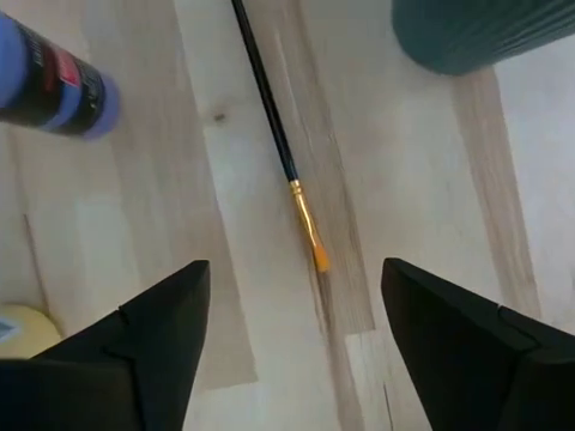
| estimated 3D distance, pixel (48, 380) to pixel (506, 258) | 7.3 inches |
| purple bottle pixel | (19, 72) |
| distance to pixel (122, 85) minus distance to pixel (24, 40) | 2.5 inches |
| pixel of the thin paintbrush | (277, 132) |
